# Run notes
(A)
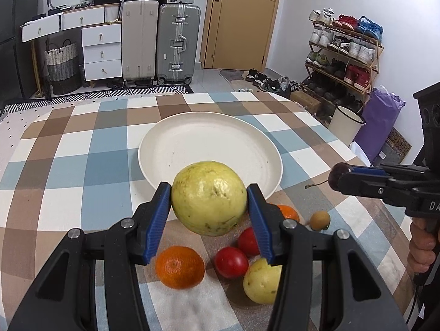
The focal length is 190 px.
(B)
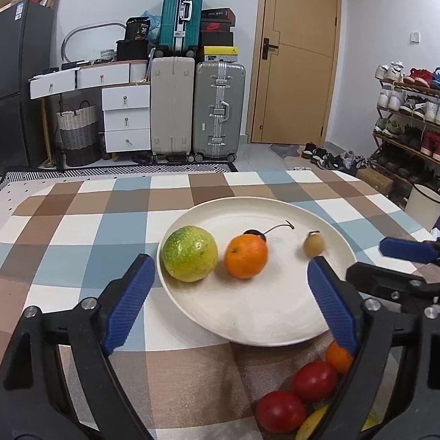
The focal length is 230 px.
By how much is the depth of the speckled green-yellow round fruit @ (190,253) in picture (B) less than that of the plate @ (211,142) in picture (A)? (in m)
0.128 metres

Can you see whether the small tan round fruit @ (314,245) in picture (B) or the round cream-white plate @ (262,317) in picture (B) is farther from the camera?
the small tan round fruit

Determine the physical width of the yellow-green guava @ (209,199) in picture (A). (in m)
0.045 metres

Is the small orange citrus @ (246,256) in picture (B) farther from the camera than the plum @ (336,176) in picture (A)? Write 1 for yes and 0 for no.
1

